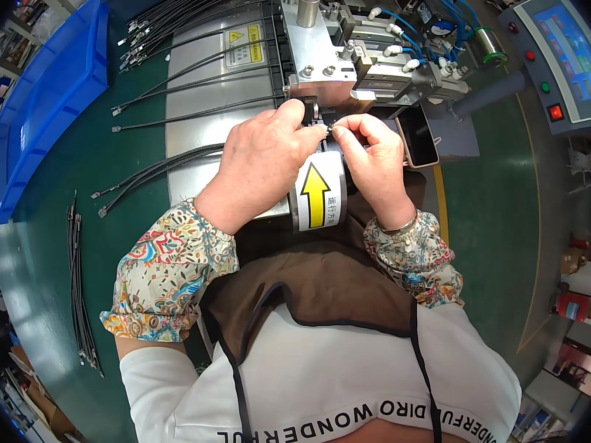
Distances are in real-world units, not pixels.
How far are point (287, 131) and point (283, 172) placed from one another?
0.036 metres

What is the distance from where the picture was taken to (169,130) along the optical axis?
24.7cm

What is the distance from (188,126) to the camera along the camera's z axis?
0.248m

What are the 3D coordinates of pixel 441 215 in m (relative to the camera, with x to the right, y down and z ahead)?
(0.878, -0.031, 1.162)

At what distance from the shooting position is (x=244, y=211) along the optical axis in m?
0.197

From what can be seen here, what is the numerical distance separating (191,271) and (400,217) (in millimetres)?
228

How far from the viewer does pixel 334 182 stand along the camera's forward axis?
0.244 metres

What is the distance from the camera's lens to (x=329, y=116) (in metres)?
0.267

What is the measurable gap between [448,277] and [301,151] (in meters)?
0.267

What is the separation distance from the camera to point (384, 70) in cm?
22.1

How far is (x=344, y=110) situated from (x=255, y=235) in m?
0.346

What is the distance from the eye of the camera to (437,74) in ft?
0.754

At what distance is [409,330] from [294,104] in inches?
9.30

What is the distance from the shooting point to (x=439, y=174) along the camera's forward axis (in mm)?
1141

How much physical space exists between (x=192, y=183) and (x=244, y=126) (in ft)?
0.385

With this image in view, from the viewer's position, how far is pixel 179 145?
25.0 centimetres

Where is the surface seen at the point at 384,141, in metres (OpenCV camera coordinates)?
(0.091, -0.081, 0.210)

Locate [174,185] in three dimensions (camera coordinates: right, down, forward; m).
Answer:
(-0.152, -0.044, 0.255)
